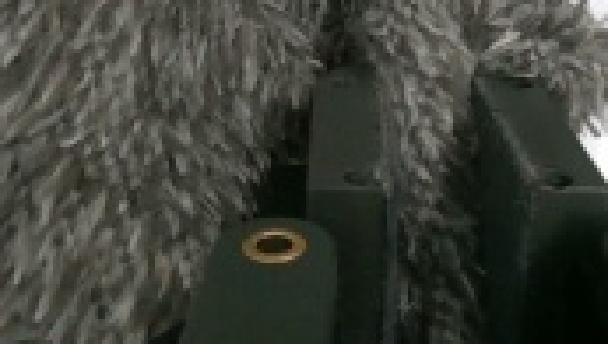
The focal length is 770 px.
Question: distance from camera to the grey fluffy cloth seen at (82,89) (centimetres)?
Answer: 10.2 cm.

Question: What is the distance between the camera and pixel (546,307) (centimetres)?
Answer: 7.9 cm.

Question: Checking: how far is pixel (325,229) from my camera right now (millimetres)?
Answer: 74 mm.

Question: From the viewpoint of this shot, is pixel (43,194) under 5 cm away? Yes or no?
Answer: No.

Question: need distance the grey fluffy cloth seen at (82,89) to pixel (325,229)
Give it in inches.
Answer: 1.8 in.

